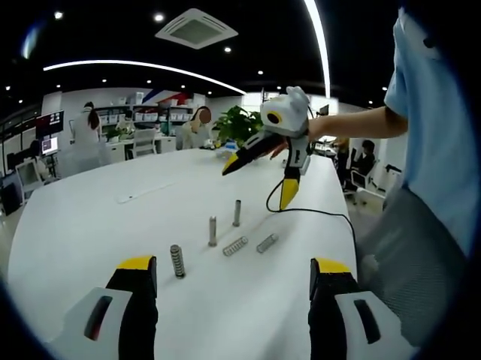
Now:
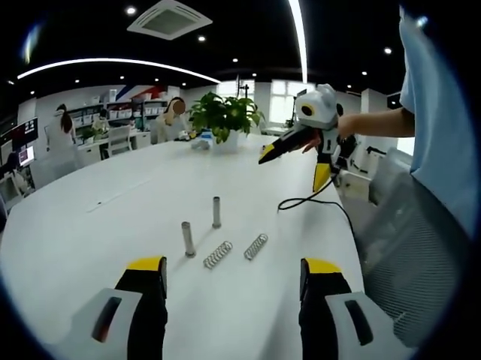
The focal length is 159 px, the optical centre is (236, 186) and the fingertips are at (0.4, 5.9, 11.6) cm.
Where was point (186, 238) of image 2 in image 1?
[211, 230]
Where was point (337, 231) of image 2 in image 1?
[340, 239]
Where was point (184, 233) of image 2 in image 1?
[210, 226]
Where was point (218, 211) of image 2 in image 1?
[238, 213]
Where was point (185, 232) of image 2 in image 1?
[211, 225]
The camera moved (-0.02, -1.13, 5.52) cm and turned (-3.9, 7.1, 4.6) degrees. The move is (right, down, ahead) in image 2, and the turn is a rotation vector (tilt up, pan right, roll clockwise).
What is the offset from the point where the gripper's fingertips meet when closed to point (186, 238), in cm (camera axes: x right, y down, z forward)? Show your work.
Match in image 1: (211, 230)
Lens distortion: too large to triangulate
Depth ≈ 19.5 cm
Right of the camera ≈ -6.5 cm
Down from the camera ≈ 6.9 cm
From the fingertips = (right, down, depth) − fingertips = (-6.5, 6.9, 19.5) − (0.4, 5.9, 11.6) = (-6.9, 1.0, 7.9) cm
Between the fingers? no
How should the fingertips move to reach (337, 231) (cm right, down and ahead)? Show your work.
Match in image 1: (340, 239)
Lens distortion: too large to triangulate
Depth ≈ 26.6 cm
Right of the camera ≈ 20.5 cm
Down from the camera ≈ 9.2 cm
From the fingertips = (right, down, depth) − fingertips = (20.5, 9.2, 26.6) − (0.4, 5.9, 11.6) = (20.1, 3.3, 15.0) cm
Between the fingers? no
